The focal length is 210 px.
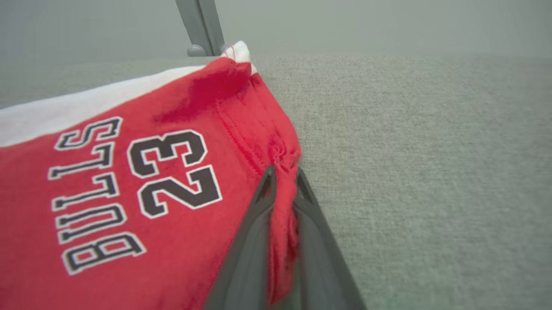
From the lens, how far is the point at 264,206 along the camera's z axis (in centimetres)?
7.7

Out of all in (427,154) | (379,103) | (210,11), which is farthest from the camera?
(210,11)

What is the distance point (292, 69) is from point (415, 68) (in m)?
0.097

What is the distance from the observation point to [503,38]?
0.417 m

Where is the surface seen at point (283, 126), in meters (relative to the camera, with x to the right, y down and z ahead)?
(0.005, -0.015, 0.117)

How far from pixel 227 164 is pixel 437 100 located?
0.142 metres

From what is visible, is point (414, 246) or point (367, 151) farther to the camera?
point (367, 151)

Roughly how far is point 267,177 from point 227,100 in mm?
64

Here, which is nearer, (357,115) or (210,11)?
(357,115)

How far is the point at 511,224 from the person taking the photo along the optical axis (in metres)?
0.089

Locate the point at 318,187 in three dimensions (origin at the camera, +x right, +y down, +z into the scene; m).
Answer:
(0.020, 0.016, 0.103)

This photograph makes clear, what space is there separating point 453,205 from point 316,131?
7.4 centimetres

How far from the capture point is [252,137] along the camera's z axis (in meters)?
0.115

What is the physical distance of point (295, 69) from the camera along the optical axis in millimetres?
169

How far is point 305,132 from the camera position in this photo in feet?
0.406

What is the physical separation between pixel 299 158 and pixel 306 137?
0.021m

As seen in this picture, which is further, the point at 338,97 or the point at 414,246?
the point at 338,97

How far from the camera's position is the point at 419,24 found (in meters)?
0.410

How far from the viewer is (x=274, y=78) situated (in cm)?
16.2

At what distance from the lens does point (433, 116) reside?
0.130m

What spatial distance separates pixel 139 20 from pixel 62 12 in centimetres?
16.0

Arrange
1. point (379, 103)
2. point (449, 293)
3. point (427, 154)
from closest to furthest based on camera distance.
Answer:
1. point (449, 293)
2. point (427, 154)
3. point (379, 103)

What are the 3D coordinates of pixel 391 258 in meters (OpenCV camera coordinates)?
(0.046, 0.041, 0.083)
